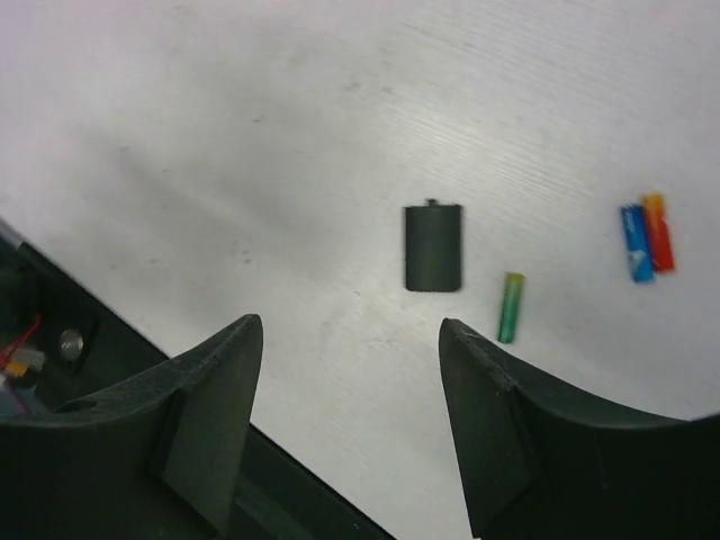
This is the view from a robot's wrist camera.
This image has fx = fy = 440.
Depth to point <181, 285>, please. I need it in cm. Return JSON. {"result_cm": 37.7}
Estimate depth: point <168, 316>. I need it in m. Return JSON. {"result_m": 0.385}
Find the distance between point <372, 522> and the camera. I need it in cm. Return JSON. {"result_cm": 31.9}
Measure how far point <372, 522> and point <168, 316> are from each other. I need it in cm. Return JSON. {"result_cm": 23.6}
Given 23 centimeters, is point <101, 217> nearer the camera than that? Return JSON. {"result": false}
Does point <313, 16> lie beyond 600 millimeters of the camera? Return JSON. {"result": false}
